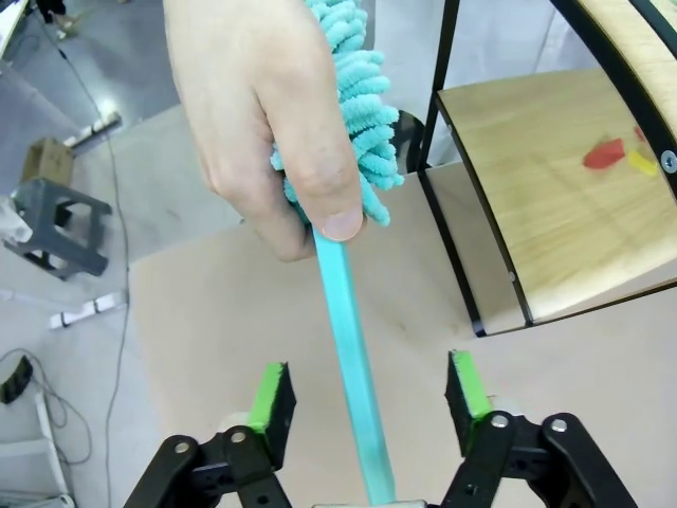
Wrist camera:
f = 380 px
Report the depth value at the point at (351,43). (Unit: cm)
13.6 cm
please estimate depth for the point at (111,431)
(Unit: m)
1.277 m
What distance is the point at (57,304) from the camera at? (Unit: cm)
136.9 cm
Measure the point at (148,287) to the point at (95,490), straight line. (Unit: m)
1.468 m
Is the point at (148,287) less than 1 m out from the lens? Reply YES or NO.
YES
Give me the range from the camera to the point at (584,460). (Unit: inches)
2.9 in
